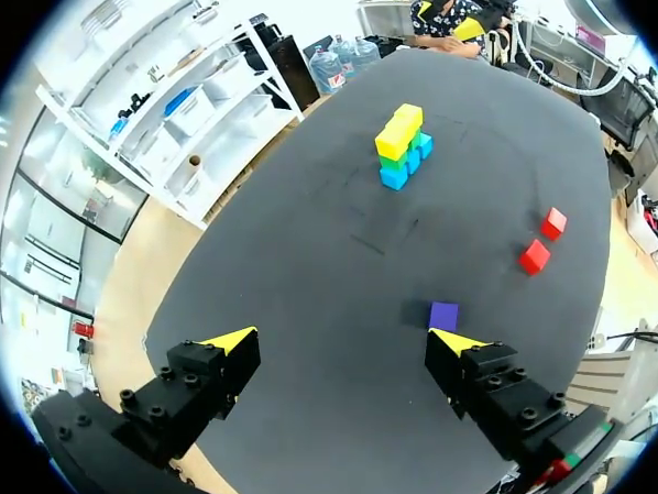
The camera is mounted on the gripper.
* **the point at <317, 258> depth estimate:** 33 cm
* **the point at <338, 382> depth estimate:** 25 cm
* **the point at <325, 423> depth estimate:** 23 cm
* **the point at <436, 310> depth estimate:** 22 cm
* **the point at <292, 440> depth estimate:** 23 cm
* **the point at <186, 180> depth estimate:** 130 cm
